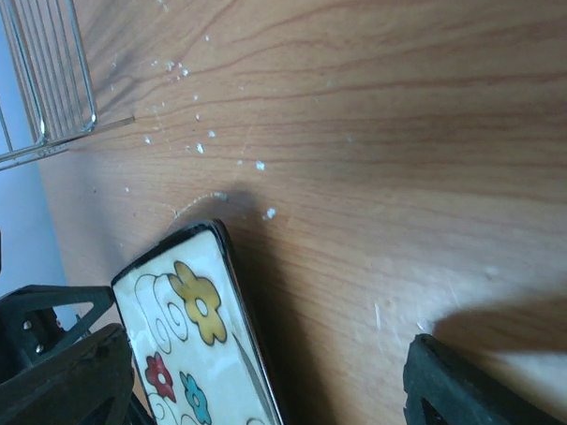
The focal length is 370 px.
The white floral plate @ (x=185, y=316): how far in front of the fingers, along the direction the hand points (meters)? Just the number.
0.074

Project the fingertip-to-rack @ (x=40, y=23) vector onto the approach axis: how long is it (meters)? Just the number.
0.347

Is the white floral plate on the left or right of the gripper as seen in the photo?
left

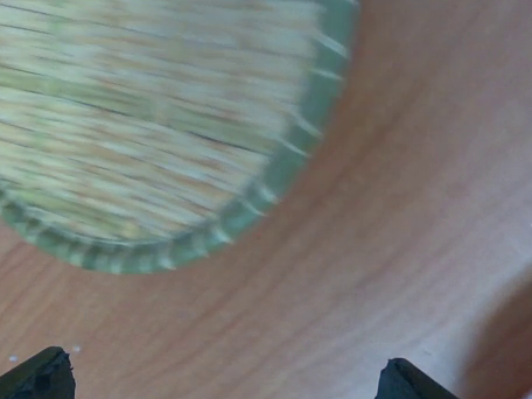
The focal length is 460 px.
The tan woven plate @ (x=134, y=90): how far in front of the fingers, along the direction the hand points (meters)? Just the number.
0.100

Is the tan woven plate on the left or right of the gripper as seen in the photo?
left

